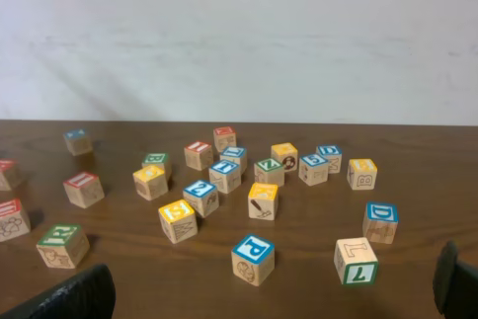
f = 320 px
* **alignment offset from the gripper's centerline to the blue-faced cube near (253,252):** 17 millimeters to the left / 110 millimeters down
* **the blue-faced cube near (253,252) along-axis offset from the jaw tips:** 162 millimeters
